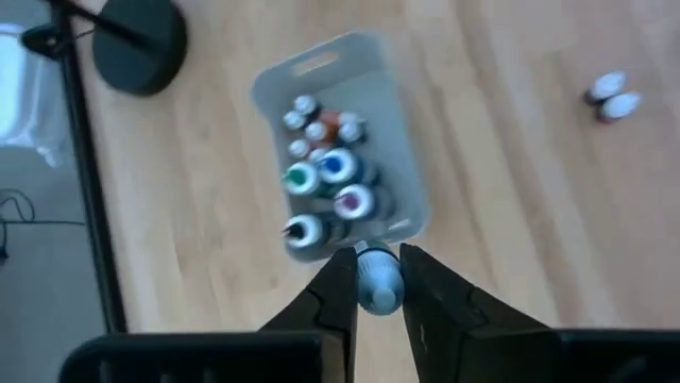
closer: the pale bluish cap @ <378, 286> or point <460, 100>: the pale bluish cap @ <378, 286>
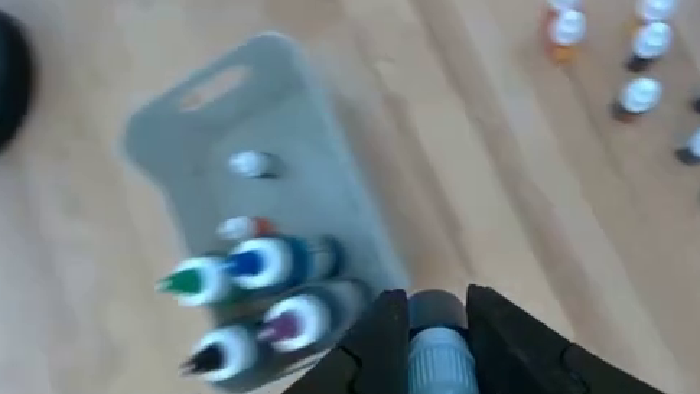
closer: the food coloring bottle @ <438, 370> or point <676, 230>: the food coloring bottle @ <438, 370>
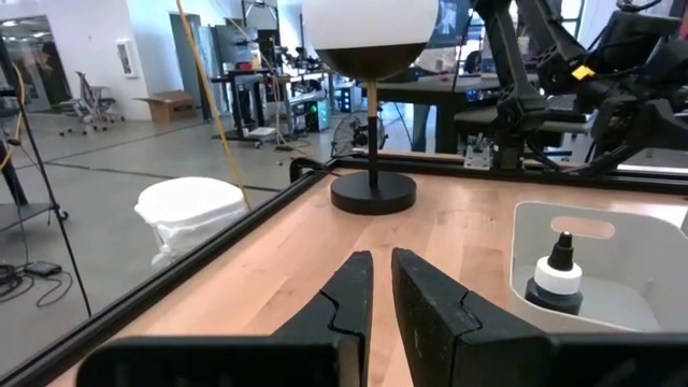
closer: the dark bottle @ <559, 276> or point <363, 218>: the dark bottle @ <559, 276>
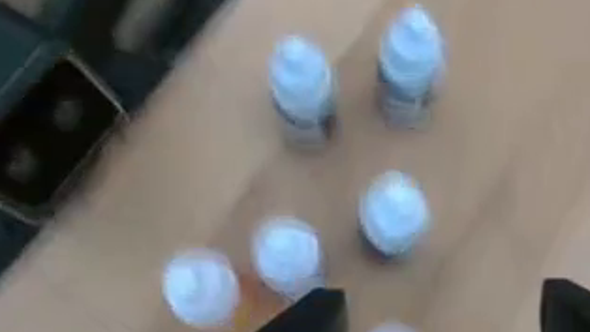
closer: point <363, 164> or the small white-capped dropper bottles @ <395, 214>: the small white-capped dropper bottles @ <395, 214>
